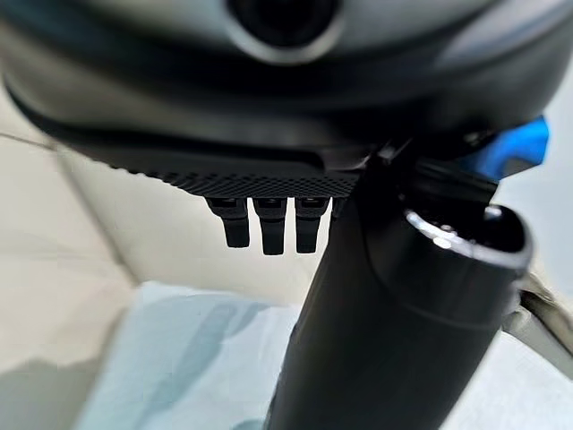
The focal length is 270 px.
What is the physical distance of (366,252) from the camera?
71 mm

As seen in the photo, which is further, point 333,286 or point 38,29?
point 333,286

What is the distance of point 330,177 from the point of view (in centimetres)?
8.1

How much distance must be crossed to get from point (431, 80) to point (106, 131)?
2.73 inches

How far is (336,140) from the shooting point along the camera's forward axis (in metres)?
0.06

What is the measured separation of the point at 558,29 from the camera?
0.05 m

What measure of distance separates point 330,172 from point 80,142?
63 millimetres

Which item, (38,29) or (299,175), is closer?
(38,29)

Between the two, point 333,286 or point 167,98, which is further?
point 333,286

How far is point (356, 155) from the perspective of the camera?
68 mm

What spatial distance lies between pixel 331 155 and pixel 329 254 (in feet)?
0.10

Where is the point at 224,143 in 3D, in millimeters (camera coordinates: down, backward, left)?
(-18, -60, 17)

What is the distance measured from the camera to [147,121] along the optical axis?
58 mm

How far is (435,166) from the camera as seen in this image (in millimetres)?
64

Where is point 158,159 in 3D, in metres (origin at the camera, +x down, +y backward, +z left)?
(-0.016, -0.067, 0.035)

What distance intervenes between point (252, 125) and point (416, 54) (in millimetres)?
33

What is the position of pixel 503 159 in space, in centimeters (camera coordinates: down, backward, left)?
(-1.6, -6.4, -4.8)

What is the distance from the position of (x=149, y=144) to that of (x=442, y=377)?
0.294 feet

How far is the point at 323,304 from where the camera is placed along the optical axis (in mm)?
82

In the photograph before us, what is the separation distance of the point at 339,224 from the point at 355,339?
0.103ft

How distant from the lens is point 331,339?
7.5cm
